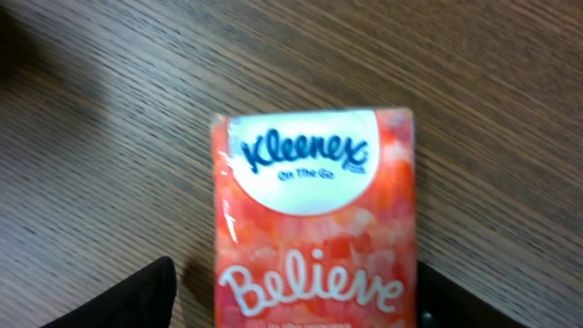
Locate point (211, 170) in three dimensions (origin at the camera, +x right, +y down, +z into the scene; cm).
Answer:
(-2.6, 0.3, 10.1)

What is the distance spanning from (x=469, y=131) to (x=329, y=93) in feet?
0.160

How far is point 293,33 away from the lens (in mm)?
101

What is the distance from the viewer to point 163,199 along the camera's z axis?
101 mm

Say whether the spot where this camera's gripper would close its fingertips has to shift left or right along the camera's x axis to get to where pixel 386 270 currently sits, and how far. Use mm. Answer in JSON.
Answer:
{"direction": "right", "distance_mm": 24}

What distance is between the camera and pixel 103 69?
10.4 cm

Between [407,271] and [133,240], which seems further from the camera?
[133,240]

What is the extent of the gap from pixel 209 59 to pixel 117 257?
76 millimetres

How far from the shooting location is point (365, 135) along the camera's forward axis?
0.243 ft

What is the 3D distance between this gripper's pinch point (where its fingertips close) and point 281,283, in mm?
22

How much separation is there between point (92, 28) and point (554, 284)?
0.180 meters

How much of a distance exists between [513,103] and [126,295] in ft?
0.418

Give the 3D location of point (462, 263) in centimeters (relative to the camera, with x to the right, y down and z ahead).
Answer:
(5.8, 3.3, 9.7)

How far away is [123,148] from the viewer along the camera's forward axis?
10.3cm

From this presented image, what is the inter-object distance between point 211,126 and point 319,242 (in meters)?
0.055

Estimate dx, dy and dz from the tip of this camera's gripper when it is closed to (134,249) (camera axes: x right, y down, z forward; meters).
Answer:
(-0.053, -0.005, 0.007)

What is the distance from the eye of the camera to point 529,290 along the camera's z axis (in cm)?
9.6

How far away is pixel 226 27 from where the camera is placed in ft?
0.336

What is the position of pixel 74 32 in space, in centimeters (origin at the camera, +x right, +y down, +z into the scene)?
(-7.7, -4.7, 10.4)

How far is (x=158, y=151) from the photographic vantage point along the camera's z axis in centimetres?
10.2

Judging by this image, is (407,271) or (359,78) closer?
(407,271)

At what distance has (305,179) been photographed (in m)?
0.074

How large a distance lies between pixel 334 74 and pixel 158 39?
0.063m
